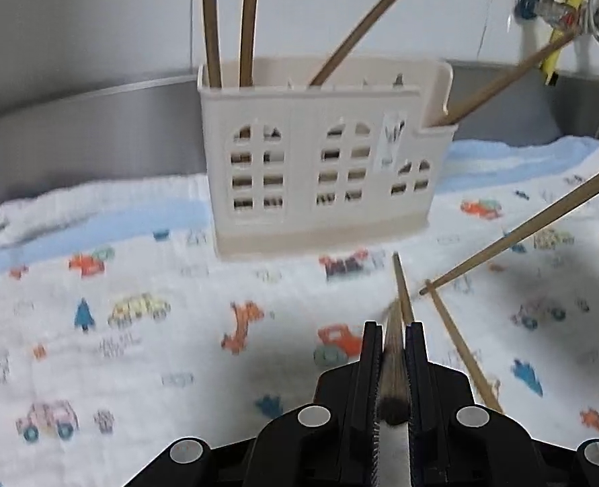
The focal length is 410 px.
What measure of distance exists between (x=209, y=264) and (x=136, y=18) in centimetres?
22.3

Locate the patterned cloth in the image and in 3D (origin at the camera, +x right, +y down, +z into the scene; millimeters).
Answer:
(55, 333), at (-188, 66, 268)

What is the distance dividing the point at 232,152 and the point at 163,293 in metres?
0.119

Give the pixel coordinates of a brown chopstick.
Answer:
(392, 375)

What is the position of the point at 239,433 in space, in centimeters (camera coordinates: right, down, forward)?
(-4.0, 11.1, 22.6)

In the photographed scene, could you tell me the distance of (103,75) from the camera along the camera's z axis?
0.328 m

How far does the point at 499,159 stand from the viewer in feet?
1.553

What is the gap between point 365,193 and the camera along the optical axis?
314mm

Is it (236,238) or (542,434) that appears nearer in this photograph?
(542,434)

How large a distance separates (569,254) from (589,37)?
14.65 inches

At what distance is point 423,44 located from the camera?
0.403m

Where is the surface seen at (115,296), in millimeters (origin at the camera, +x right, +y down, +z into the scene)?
(-145, 40, 298)

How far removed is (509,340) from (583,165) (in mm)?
359

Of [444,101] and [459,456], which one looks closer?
[459,456]

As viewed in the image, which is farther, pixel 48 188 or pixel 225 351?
pixel 48 188

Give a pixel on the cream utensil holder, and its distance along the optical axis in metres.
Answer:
(324,171), 0.291 metres

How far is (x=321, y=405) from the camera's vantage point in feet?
0.297

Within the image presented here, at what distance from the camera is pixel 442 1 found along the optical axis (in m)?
0.370

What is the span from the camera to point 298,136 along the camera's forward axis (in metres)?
0.266

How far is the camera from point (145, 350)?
0.265 metres
